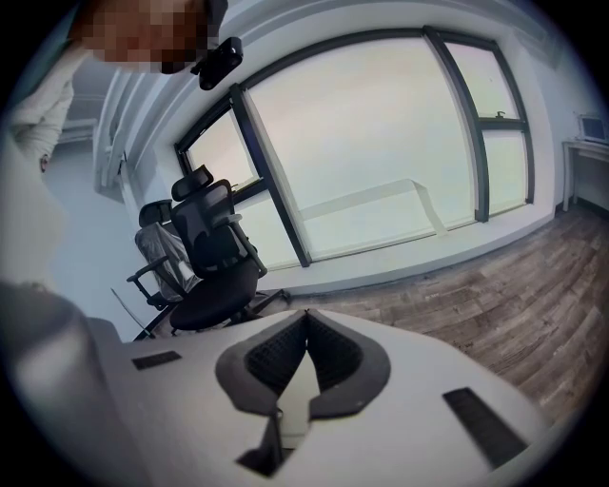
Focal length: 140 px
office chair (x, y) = x=214, y=262
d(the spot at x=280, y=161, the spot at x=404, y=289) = 1272 millimeters
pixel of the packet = packet not visible
